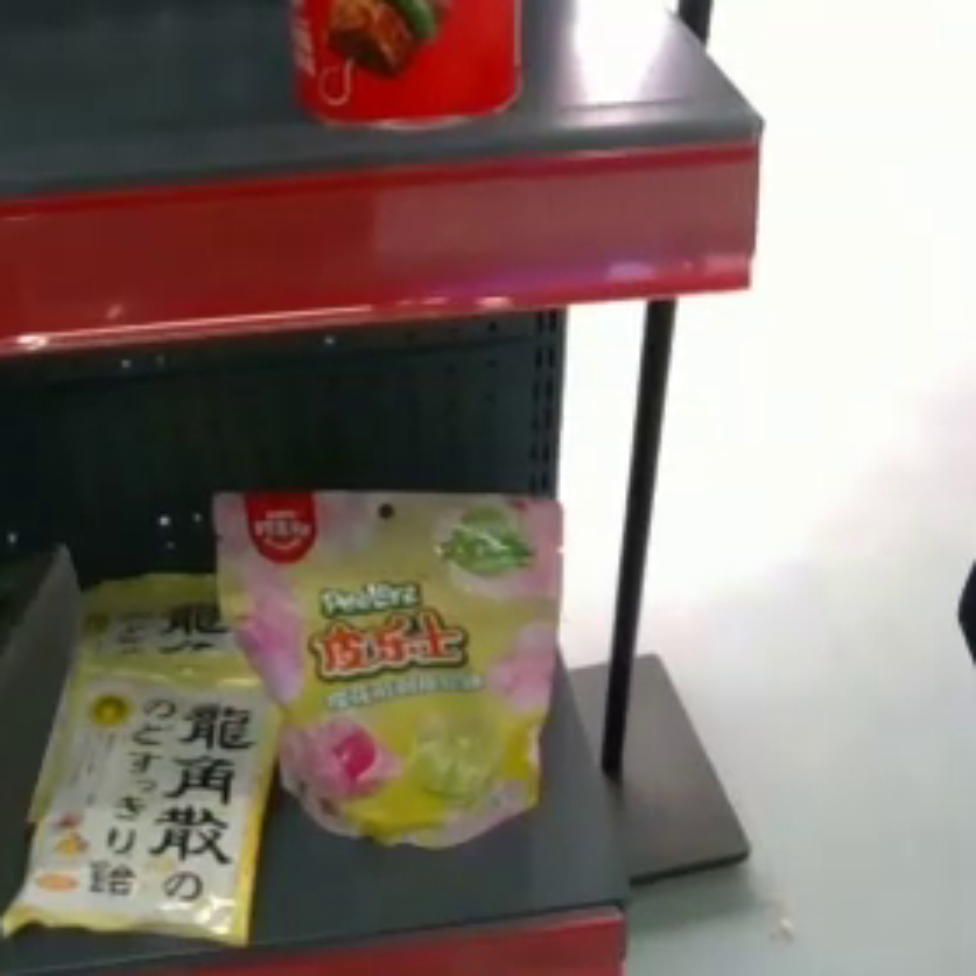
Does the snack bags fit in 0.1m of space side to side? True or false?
false
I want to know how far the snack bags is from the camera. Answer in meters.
approx. 0.588m
